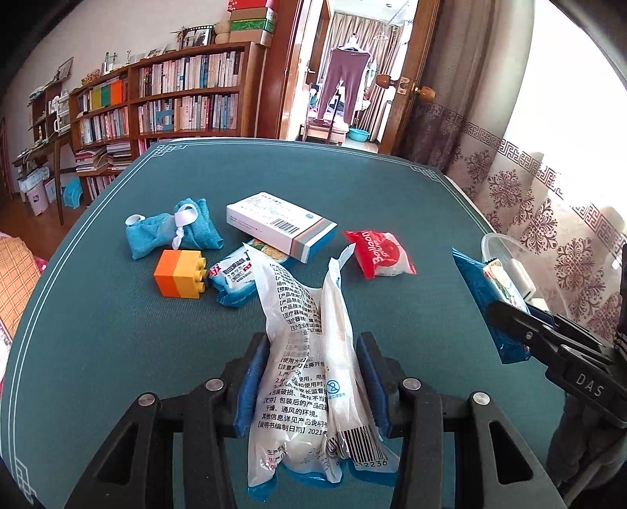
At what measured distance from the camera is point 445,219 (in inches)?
15.08

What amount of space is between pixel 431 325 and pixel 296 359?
7.14 inches

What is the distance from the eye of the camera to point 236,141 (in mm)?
468

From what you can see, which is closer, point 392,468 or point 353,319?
point 392,468

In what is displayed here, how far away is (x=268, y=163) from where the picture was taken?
407mm

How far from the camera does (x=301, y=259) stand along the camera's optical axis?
21.6 centimetres

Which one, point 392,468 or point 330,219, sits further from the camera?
point 330,219

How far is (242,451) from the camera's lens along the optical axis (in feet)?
0.412

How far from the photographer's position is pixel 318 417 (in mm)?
78

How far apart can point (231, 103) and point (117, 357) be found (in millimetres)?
1306

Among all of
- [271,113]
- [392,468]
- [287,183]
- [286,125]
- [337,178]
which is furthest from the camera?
[286,125]

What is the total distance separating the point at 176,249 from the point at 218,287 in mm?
66

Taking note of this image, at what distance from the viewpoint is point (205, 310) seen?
0.194 m

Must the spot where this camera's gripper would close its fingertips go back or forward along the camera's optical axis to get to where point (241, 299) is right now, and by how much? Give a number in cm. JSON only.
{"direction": "forward", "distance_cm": 6.5}

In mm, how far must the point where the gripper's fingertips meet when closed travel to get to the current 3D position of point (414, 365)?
116

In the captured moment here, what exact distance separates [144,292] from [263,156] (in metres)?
0.350

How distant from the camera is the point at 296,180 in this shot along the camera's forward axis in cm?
37.5

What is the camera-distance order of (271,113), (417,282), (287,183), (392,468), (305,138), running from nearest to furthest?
(392,468), (417,282), (287,183), (271,113), (305,138)

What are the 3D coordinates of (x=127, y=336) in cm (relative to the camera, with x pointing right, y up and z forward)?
(-16.4, -5.3, 15.9)

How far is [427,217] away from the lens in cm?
37.3

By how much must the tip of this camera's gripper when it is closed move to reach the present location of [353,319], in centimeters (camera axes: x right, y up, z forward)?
(3.5, -0.5, 8.4)

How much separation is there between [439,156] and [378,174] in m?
0.566

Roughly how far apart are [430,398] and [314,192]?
33.8 cm

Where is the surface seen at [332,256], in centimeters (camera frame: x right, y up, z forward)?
(1.9, 2.1, 26.6)

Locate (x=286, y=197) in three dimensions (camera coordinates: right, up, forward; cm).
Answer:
(-4.2, 11.3, 33.4)

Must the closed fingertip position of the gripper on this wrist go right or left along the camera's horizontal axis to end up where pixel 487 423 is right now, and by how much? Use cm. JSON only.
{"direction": "right", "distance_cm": 5.4}

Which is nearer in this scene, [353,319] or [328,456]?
[328,456]
